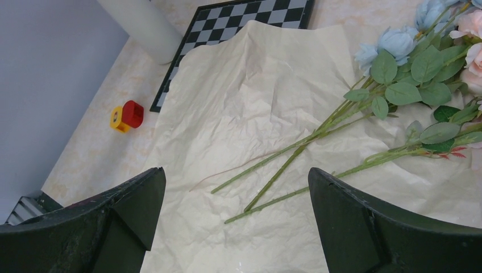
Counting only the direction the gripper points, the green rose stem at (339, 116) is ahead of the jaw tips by 7.3 in.
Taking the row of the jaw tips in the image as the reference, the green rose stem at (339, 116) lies above it.
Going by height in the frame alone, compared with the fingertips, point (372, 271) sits lower.
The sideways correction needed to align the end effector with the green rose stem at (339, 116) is 6.0 in to the right.
